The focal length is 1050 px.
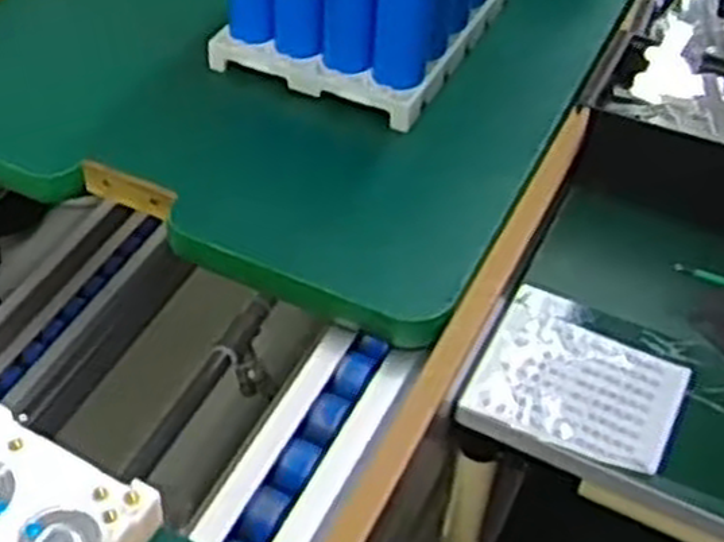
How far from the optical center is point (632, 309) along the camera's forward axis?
2.434ft

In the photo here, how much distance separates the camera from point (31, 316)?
3.830 feet

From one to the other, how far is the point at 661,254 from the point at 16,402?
0.71 metres

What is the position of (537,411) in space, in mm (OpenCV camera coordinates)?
(105, 85, 682)

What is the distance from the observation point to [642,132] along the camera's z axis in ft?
2.54

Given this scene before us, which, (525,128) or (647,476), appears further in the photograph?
(525,128)

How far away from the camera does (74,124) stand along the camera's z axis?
82.6cm

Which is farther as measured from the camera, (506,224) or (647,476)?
(506,224)

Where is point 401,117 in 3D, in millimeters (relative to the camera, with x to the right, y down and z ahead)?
(28, -116, 799)

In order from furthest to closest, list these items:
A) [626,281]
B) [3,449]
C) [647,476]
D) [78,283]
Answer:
[78,283], [626,281], [647,476], [3,449]

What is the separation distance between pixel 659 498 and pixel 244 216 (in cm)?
35.1

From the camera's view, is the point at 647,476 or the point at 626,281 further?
the point at 626,281

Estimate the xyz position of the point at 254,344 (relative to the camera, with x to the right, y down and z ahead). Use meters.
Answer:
(-0.135, 0.090, 1.304)

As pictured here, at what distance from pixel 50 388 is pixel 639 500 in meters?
0.73

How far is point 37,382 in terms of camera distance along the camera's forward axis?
1153mm

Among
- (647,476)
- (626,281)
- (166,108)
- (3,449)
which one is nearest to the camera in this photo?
(3,449)

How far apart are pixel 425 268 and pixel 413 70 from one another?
16.2 centimetres

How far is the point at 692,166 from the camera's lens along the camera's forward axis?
770mm

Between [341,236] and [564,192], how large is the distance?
6.42 inches

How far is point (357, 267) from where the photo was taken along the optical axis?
0.78 m

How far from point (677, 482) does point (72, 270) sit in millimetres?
767

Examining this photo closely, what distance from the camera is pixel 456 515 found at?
75.5 cm

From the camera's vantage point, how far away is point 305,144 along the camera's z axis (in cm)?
82.3
